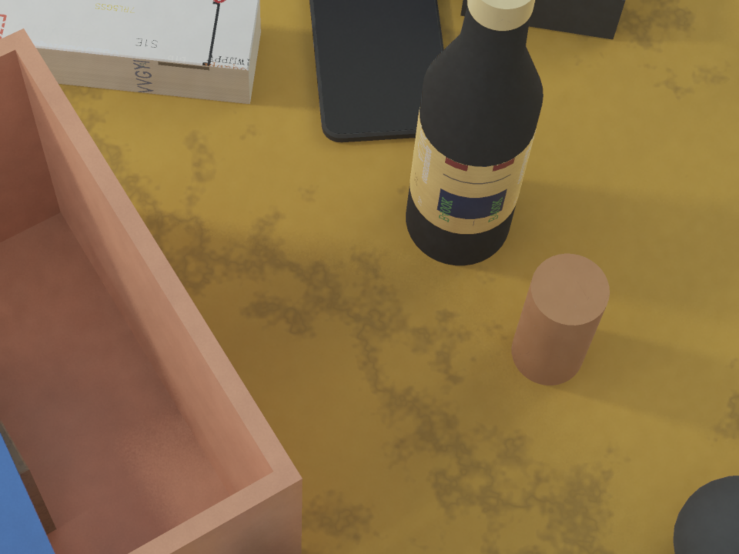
The straight-line distance between the bottle at (474, 135) and the cylinder at (560, 318) is 103 mm.
In the depth comparison of the bottle at (474, 135) and the spot at (580, 169), the closer one is the bottle at (474, 135).
Seen from the camera, the cylinder at (560, 318) lies at a depth of 826 mm.
The segment joining the spot at (208, 271) and the spot at (546, 106) has a length of 225 mm.
